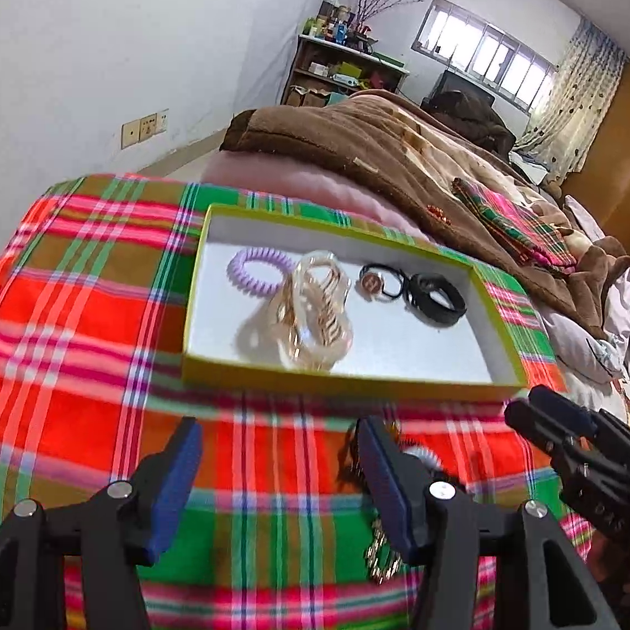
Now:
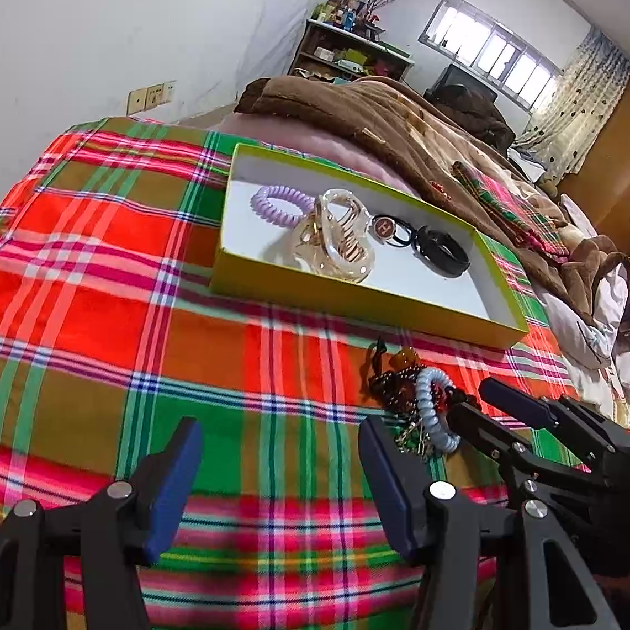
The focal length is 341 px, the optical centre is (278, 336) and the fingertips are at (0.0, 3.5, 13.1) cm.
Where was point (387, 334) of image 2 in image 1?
[370, 409]
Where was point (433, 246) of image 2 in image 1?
[426, 296]
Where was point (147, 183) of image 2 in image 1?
[120, 257]
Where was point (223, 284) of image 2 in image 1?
[193, 379]
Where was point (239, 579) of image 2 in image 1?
out of view
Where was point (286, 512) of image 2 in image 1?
[258, 598]
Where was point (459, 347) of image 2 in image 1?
[450, 408]
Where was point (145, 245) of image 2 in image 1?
[118, 334]
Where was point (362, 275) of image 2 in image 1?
[338, 358]
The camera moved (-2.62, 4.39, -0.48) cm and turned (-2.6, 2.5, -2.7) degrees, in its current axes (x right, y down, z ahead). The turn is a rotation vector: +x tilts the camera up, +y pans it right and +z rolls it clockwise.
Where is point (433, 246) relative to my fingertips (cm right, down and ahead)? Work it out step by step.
Match in image 1: (426, 296)
Lens distortion: too large to triangulate
Estimated depth ≈ 29.3 cm
Right of the camera ≈ 14.8 cm
Down from the camera ≈ -8.6 cm
Offset = (right, down, depth) − fingertips = (14.8, -8.6, 29.3) − (0.0, 3.5, 13.1) = (14.8, -12.1, 16.2) cm
Would closing now pinch that exact spot? no
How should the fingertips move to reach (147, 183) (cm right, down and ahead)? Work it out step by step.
Match in image 1: (120, 257)
Lens distortion: too large to triangulate
Estimated depth ≈ 23.8 cm
Right of the camera ≈ -10.5 cm
Down from the camera ≈ -12.3 cm
Offset = (right, down, depth) − fingertips = (-10.5, -12.3, 23.8) − (0.0, 3.5, 13.1) = (-10.5, -15.8, 10.7) cm
Would closing now pinch that exact spot? no
